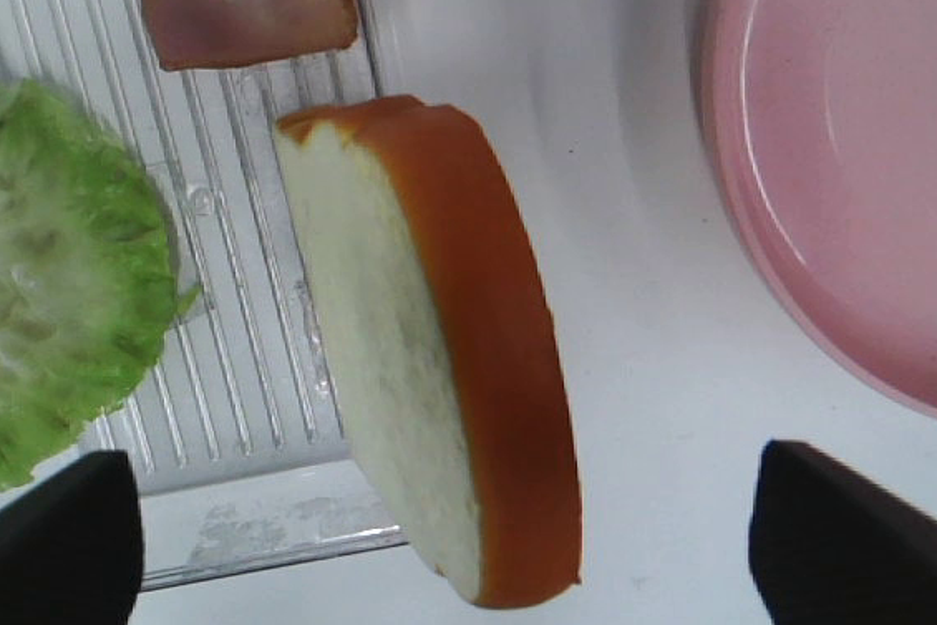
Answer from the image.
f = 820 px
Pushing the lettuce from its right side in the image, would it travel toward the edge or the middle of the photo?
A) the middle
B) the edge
B
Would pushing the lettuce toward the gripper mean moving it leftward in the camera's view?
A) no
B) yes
A
